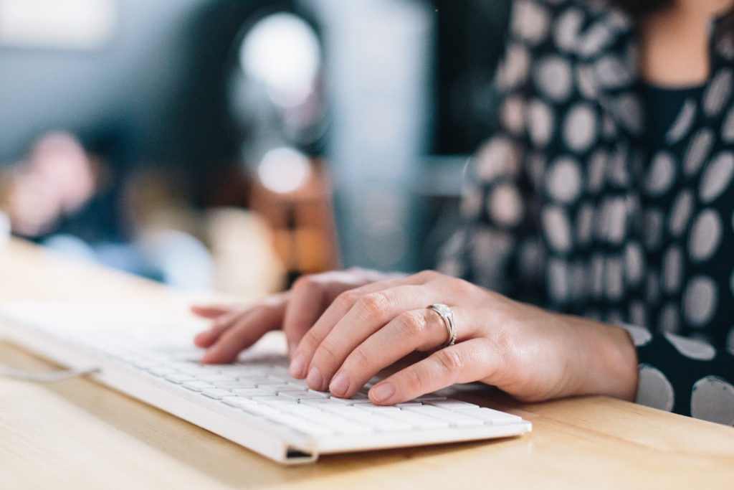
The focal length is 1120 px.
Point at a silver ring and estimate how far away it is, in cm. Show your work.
Location: (446, 322)
Edges: (439, 303), (453, 344)
Span in pixels = √((453 − 439)² + (344 − 303)²) = 43 px
Physical span ≈ 1.8 cm
Distance from the camera = focal length × physical span / span in pixels = 1120 × 1.8 / 43 = 46.9 cm
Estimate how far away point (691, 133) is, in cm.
65.5
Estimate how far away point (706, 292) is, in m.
0.62
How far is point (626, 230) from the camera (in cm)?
67.3
